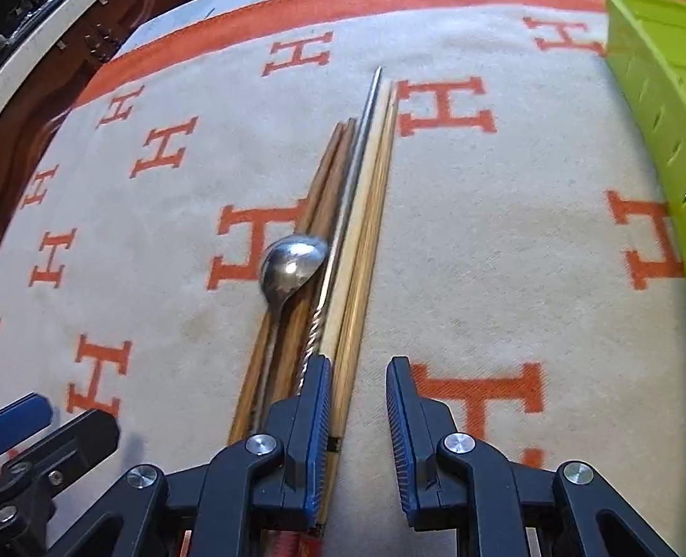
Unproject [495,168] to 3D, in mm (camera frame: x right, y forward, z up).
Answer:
(64, 151, 46)

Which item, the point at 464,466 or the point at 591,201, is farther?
the point at 591,201

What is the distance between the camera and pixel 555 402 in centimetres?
10.9

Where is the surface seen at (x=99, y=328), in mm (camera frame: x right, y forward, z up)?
(-128, 176, -26)

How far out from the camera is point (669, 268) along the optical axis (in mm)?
112

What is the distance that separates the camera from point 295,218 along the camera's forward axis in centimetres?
16.8

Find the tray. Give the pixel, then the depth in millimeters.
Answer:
(683, 193), 105 millimeters

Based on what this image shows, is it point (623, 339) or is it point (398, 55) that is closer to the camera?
point (623, 339)

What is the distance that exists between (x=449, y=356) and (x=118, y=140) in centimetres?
27.6

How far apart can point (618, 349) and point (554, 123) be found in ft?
0.35

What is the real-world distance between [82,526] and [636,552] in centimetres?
9.9

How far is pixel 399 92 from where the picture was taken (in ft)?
0.61

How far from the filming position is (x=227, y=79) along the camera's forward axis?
0.780ft

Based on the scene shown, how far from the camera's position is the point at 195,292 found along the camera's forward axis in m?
0.17

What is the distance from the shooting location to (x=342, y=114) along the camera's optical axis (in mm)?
188

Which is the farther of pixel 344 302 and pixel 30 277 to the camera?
pixel 30 277

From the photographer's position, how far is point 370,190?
162 millimetres

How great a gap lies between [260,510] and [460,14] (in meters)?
0.28
